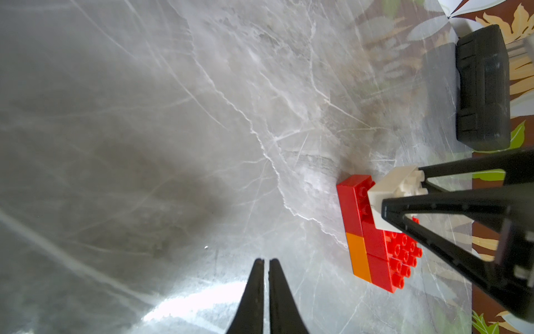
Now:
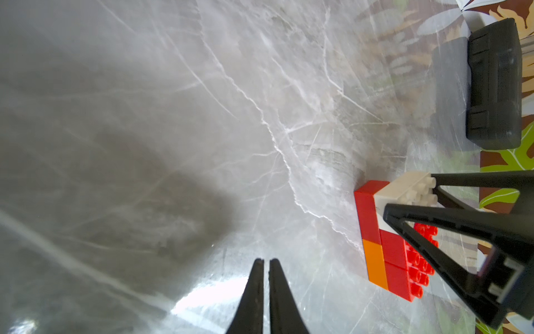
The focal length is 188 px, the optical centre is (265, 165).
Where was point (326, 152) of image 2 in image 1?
[314, 158]
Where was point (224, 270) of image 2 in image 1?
[216, 271]
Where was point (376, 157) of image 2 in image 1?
[364, 161]
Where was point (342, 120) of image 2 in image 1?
[329, 127]
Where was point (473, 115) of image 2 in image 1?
[462, 118]
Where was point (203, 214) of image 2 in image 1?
[196, 218]
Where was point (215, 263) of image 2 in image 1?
[207, 264]
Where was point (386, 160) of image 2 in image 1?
[374, 164]
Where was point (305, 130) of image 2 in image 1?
[293, 137]
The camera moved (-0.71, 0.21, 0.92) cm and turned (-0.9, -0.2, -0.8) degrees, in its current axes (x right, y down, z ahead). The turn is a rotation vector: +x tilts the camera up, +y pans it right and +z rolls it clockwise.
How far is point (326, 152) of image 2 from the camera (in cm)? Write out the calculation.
Same point in image 1: (314, 158)
Lens distortion: small
Corrected for the turn = (314, 158) rotated by (0.9, 0.2, 0.8) degrees = (315, 156)
Parallax in x = 315 - 326 = -11 px
Pixels from centre = 315 - 265 = 50 px
Depth = (focal length * move right - pixels from centre * move ahead) / parallax = (188 * (-0.71) - 50 * 0.92) / (-11) = (-133.48 - 46) / (-11) = -179.48 / (-11) = 16.3 cm
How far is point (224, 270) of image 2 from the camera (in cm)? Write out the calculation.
Same point in image 1: (216, 271)
Lens distortion: small, but non-square pixels can throw off triangulation
Estimated depth ≈ 11.2 cm
